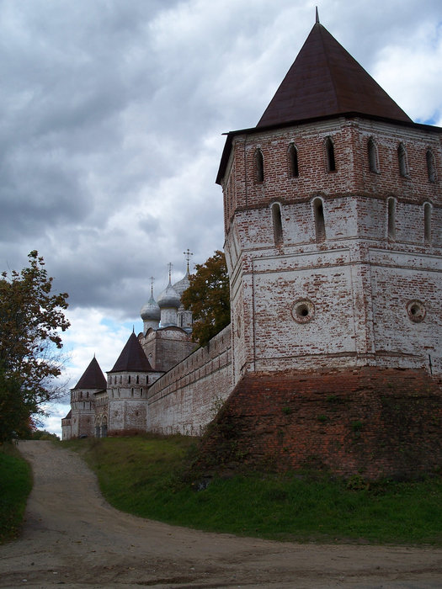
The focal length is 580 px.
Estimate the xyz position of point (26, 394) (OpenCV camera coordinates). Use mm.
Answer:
(-4329, 2221, 12945)

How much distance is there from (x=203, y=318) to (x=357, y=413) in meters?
17.8

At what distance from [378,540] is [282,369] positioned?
482 centimetres

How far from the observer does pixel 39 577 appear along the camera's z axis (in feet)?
22.6

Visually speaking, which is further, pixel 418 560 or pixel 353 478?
pixel 353 478

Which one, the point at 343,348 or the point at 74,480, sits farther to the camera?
the point at 74,480

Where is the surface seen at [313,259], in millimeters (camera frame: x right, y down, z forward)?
(2123, -801, 13336)

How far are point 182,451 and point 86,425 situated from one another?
35.7 metres

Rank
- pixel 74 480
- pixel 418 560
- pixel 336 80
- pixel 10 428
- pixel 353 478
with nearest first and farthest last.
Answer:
pixel 418 560 → pixel 353 478 → pixel 10 428 → pixel 336 80 → pixel 74 480

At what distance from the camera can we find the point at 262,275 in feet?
44.8

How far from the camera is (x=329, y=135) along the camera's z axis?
13836 millimetres

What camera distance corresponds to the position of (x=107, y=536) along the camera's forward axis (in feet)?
32.8

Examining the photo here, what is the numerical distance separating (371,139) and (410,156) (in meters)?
1.07

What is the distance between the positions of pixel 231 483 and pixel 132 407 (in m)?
34.8

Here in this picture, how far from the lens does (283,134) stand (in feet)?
46.7

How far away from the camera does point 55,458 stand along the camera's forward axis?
88.0 ft

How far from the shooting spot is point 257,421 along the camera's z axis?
39.0 ft

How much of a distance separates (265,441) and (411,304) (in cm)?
458

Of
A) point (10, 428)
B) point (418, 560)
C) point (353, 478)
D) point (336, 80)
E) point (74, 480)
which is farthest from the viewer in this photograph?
point (74, 480)

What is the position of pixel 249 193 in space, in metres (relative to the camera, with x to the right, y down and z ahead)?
(0.70, -2.46, 14.23)

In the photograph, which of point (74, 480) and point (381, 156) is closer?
point (381, 156)

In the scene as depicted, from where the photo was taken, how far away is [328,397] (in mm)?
11828

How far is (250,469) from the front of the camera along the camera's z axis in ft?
36.7
